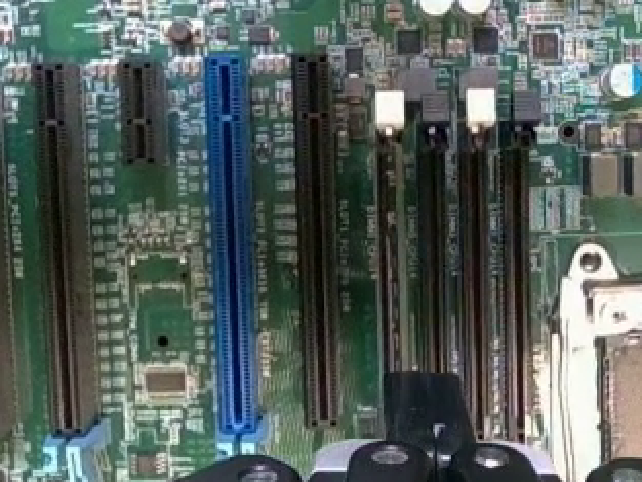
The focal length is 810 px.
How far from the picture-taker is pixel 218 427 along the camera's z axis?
20.3cm

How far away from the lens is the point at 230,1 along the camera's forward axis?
0.639ft

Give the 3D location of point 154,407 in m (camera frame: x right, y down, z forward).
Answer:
(-0.042, 0.041, 0.210)

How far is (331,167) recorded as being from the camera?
19.7 centimetres

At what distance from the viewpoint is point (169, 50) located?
19.7cm

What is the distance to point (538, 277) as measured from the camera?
0.661 feet

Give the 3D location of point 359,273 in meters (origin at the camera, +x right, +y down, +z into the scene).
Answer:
(0.010, 0.008, 0.203)

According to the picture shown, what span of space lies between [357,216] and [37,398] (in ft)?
0.303

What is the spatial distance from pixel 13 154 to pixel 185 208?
1.74 inches

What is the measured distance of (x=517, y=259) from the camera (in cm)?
19.8

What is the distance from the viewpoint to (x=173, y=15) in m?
0.196

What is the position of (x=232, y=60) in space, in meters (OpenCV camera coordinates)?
(-0.021, -0.043, 0.188)

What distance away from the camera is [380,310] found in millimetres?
202

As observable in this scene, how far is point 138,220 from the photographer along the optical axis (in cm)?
20.3

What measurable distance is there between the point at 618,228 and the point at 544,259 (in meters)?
0.020

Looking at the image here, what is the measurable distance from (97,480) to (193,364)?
0.038 metres

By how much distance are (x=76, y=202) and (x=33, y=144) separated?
18 mm
